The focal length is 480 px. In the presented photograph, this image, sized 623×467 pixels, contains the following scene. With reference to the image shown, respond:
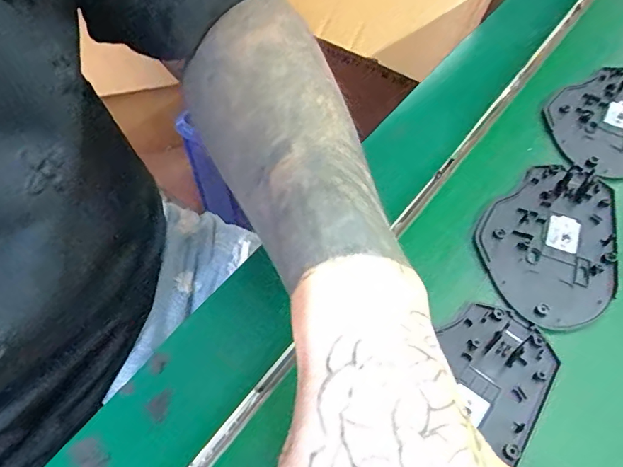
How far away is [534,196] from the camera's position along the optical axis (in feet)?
0.956

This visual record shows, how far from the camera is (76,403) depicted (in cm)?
29.7

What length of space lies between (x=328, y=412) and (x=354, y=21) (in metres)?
0.565

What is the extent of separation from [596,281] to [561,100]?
0.142 m

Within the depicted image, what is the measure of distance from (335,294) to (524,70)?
0.981ft

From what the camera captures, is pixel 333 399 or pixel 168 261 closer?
pixel 333 399

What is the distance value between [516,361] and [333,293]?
0.419ft

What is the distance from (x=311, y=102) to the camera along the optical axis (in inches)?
8.70

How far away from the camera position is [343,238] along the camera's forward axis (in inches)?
6.68

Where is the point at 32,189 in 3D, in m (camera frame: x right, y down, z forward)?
(-0.119, -0.019, 0.206)

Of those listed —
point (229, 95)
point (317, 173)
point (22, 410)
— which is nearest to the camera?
point (317, 173)

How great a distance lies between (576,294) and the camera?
256mm

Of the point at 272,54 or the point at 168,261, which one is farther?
the point at 168,261

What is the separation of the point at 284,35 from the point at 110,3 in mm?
83

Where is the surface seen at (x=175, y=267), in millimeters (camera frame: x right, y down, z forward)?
(-113, 29, 401)

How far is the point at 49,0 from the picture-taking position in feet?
0.694

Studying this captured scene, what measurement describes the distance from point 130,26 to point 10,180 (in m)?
0.096

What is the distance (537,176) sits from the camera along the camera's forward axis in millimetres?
303

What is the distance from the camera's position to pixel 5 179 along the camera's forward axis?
0.196m

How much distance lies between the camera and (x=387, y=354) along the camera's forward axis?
14.8cm

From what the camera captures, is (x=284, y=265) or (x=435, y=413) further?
(x=284, y=265)

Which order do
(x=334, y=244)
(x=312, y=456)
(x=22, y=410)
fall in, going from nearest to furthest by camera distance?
(x=312, y=456) < (x=334, y=244) < (x=22, y=410)

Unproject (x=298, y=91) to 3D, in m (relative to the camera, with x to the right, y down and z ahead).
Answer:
(-0.006, -0.066, 0.223)
